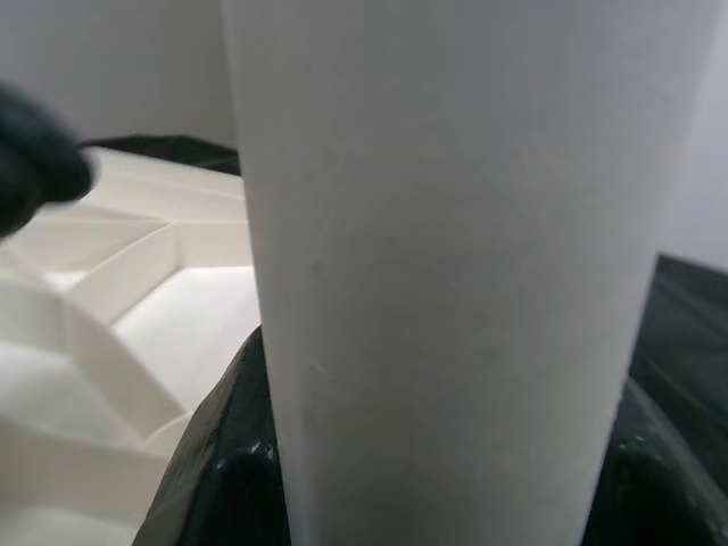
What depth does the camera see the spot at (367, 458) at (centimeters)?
5.3cm

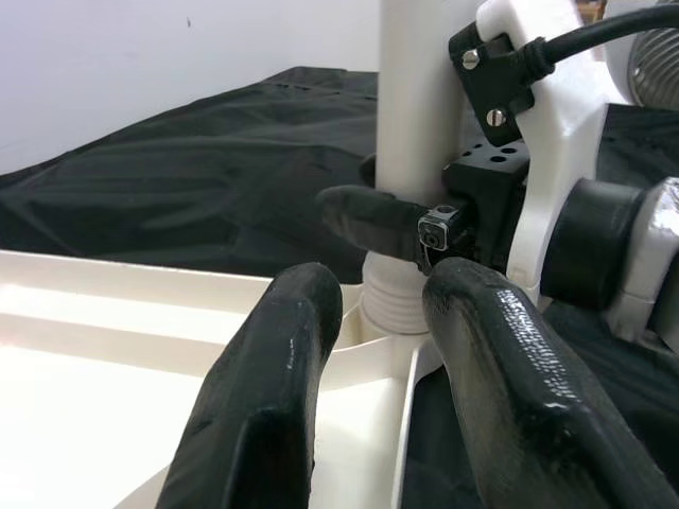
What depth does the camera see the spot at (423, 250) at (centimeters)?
16.3cm

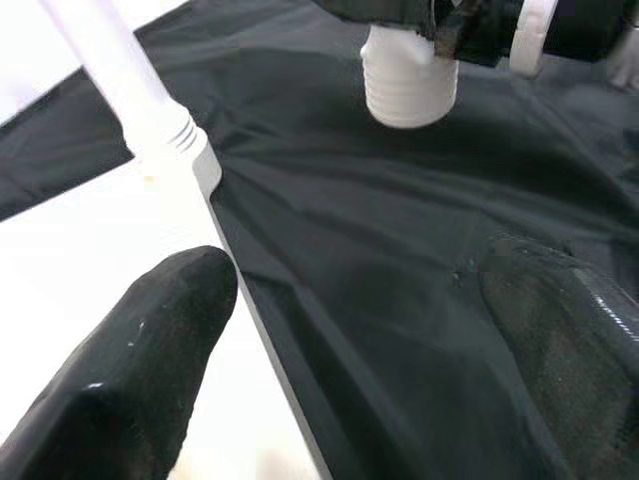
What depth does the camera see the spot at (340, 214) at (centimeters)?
24.1cm

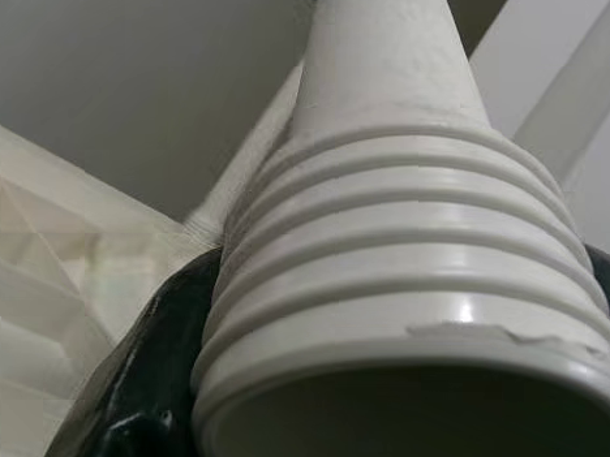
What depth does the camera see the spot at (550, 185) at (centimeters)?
6.6cm

